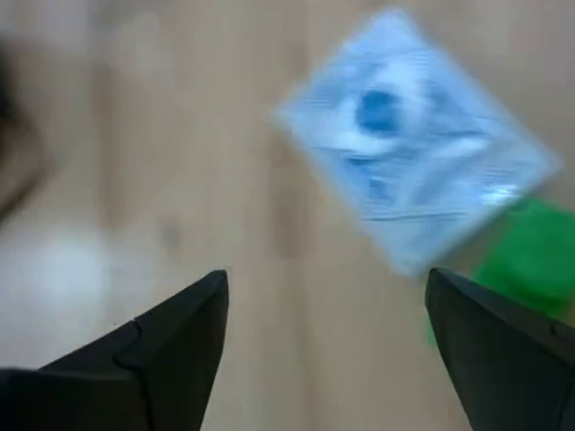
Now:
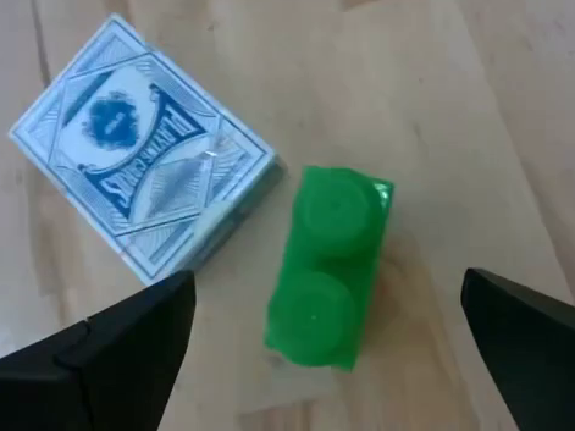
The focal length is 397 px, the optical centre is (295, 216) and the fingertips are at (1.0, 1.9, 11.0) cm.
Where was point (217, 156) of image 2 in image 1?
[493, 159]
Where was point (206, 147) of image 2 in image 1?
[484, 148]
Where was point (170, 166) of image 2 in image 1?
[439, 162]
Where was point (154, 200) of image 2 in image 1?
[417, 192]
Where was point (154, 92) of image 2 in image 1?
[429, 87]
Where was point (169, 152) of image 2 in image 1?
[440, 148]
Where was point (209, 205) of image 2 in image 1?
[478, 207]
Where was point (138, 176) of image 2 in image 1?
[403, 167]
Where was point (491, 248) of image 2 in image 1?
out of view
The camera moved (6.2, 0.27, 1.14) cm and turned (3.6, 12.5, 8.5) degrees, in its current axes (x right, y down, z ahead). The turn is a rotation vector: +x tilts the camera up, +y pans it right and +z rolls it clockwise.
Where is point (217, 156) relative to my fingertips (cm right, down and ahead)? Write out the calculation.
In image 1: (493, 159)
Lens distortion: small
Without the rotation = (493, 159) rotated by (-3.6, -12.5, -8.5) degrees = (385, 167)
Parallax in x = 385 - 217 = 168 px
Pixels from centre = 385 - 295 = 90 px
Depth = (focal length * move right - pixels from centre * move ahead) / parallax = (397 * 6.2 - 90 * 1.14) / 168 = (2461.4 - 102.6) / 168 = 2358.8 / 168 = 14.0 cm
Right of the camera = (x - centre x) * depth / focal length = (217 - 295) * 14.0 / 397 = -2.8 cm
Down from the camera = (y - centre y) * depth / focal length = (156 - 216) * 14.0 / 397 = -2.1 cm
From the fingertips = (right, down, depth) - fingertips = (-2.8, -2.1, 14.0) - (1.0, 1.9, 11.0) = (-3.8, -4.0, 3.0) cm
Would the fingertips close on that exact spot? no
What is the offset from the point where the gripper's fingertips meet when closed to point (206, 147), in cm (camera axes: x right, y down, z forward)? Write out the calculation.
In image 1: (484, 148)
Lens distortion: small
Without the rotation = (484, 148) rotated by (-3.6, -12.5, -8.5) degrees = (376, 158)
Parallax in x = 376 - 206 = 170 px
Pixels from centre = 376 - 295 = 81 px
Depth = (focal length * move right - pixels from centre * move ahead) / parallax = (397 * 6.2 - 81 * 1.14) / 170 = (2461.4 - 92.34) / 170 = 2369.06 / 170 = 13.9 cm
Right of the camera = (x - centre x) * depth / focal length = (206 - 295) * 13.9 / 397 = -3.1 cm
Down from the camera = (y - centre y) * depth / focal length = (147 - 216) * 13.9 / 397 = -2.4 cm
From the fingertips = (right, down, depth) - fingertips = (-3.1, -2.4, 13.9) - (1.0, 1.9, 11.0) = (-4.1, -4.3, 2.9) cm
Would the fingertips close on that exact spot? no
